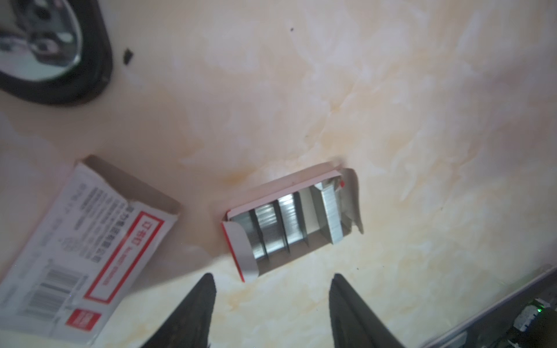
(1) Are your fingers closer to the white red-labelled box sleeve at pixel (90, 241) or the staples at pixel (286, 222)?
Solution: The staples
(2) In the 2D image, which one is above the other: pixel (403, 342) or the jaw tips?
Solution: The jaw tips
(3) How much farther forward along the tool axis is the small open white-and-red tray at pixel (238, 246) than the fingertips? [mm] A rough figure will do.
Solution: ~18 millimeters
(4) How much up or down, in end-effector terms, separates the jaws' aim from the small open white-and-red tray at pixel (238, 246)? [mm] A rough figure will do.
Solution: Up: 5 millimeters
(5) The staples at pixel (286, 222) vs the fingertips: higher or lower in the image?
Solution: Higher
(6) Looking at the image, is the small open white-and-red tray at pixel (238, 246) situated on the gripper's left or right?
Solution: Left
